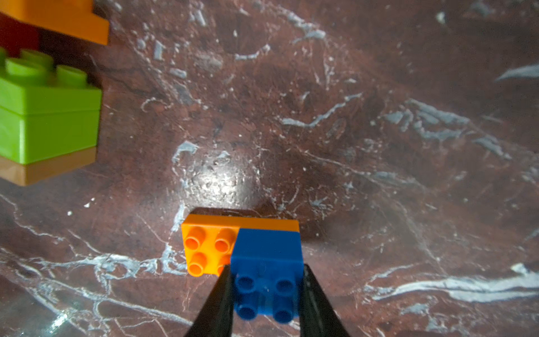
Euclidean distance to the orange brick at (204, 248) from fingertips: 4 centimetres
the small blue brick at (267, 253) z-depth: 9 centimetres
